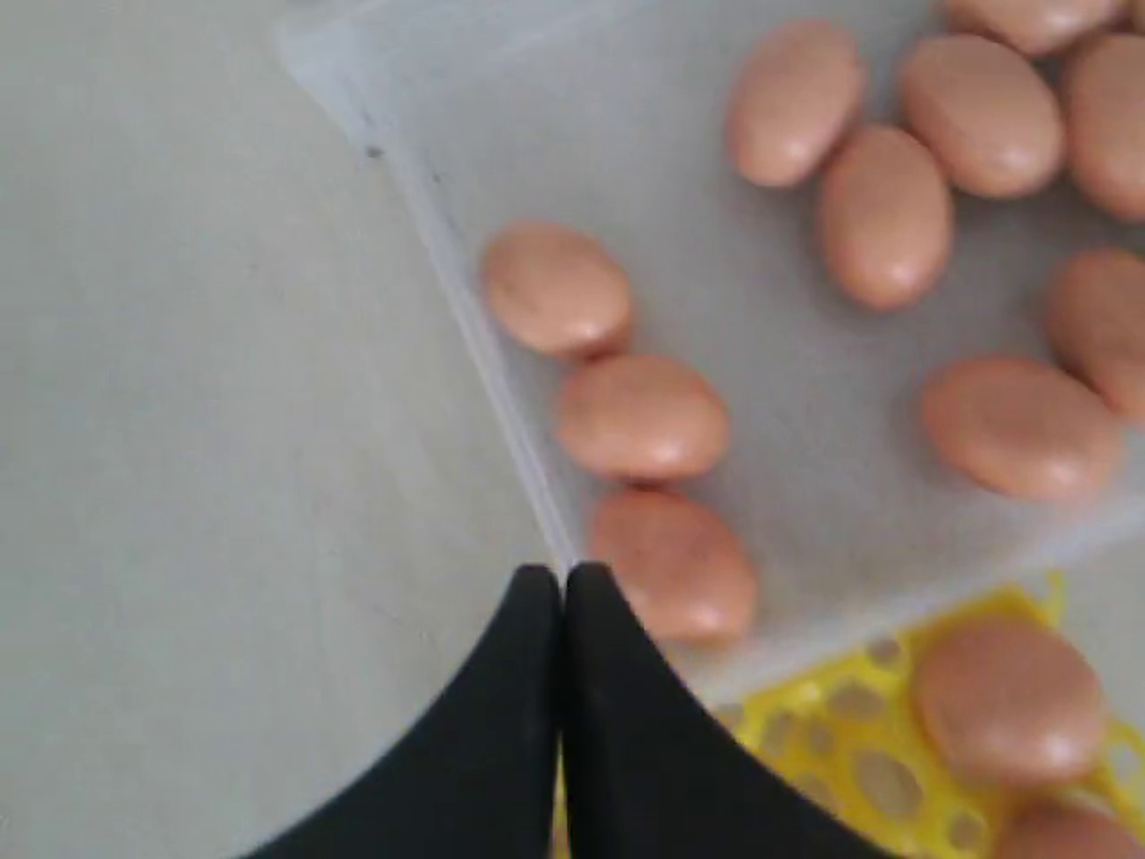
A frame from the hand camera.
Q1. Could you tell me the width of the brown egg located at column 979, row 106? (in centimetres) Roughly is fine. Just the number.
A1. 4

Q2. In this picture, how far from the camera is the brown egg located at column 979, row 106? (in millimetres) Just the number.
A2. 282

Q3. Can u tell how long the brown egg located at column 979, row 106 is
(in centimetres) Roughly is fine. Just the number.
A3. 6

